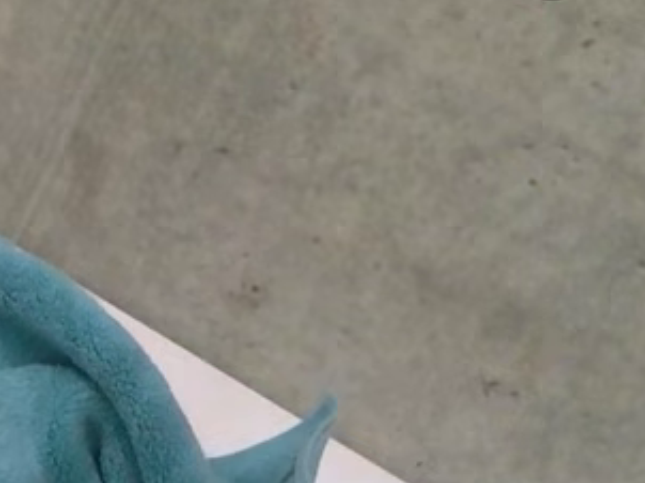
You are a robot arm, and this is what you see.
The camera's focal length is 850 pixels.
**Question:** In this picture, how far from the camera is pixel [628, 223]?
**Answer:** 26.2in

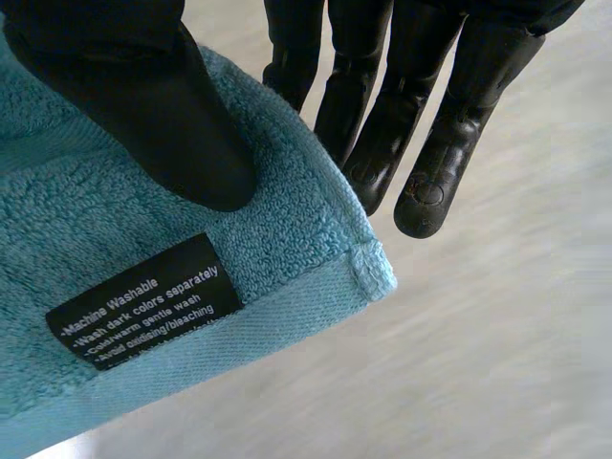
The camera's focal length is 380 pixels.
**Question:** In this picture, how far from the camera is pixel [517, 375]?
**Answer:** 27.8in

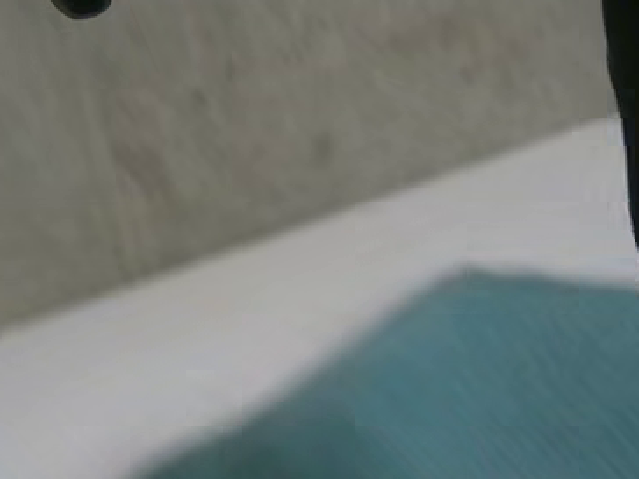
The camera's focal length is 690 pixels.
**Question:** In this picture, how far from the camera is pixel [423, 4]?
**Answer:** 28.9in

